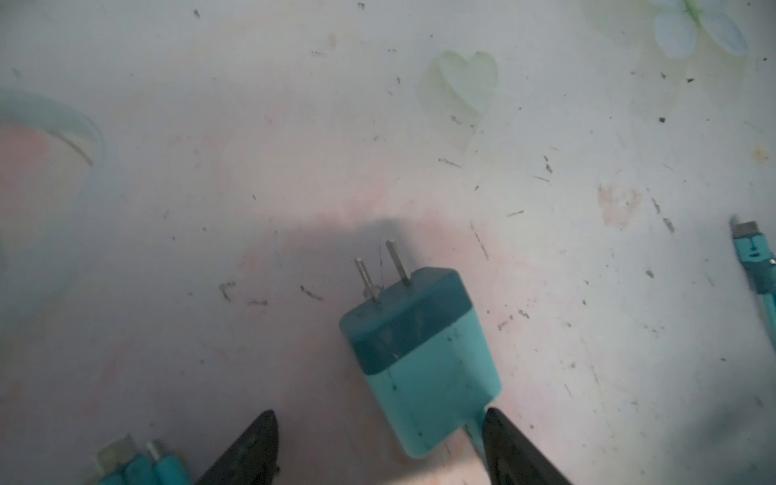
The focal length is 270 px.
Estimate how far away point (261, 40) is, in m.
0.121
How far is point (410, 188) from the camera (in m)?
0.124
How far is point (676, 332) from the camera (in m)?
0.143
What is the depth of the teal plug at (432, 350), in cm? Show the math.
Physical span ≈ 4.0 cm
Edges: (367, 383), (480, 326)
Span in the image = √((480 - 367)² + (383 - 326)²) = 127 px
Distance = focal length · physical span / span in the image = 270 · 4.0 / 127 = 8.5 cm
